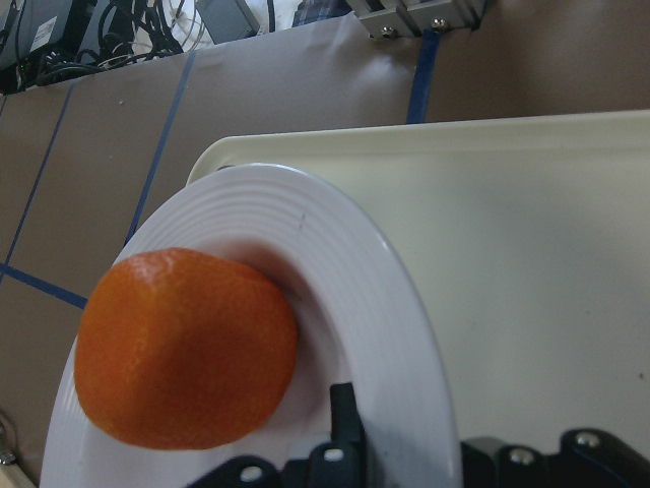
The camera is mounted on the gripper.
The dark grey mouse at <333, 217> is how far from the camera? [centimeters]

I can't answer that: there isn't a dark grey mouse in the photo.

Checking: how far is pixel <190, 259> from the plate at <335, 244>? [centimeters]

About 5.9 cm.

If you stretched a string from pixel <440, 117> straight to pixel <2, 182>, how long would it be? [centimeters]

About 61.7 cm.

